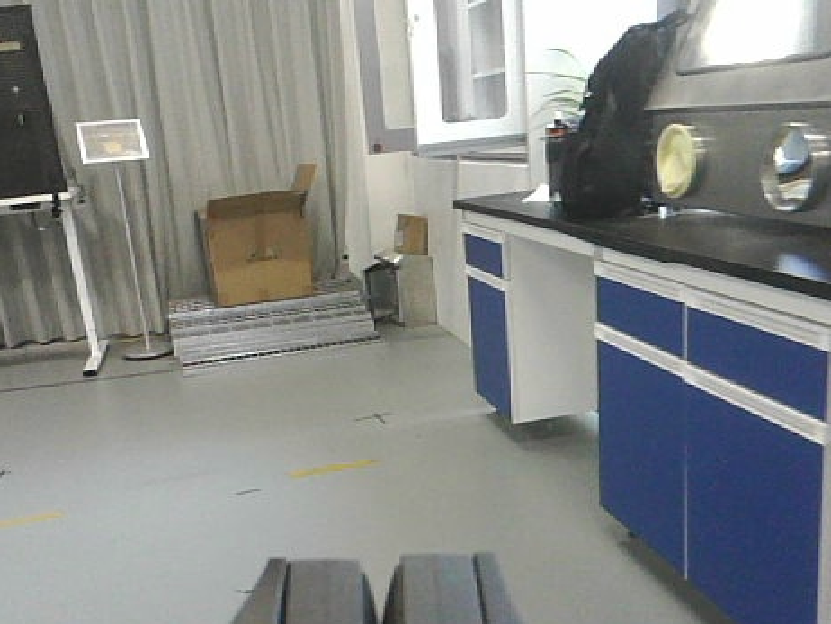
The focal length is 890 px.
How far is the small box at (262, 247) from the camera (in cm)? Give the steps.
True size ≈ 50.9 cm
Opposite edges: (256, 195), (269, 298)
Size in the image = √((269 − 256)² + (298 − 195)²) = 104 px
Distance = focal length × true size / size in the image = 890 × 50.9 / 104 = 435.6 cm
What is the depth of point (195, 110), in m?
4.685
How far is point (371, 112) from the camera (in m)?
3.726
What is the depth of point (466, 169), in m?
3.730
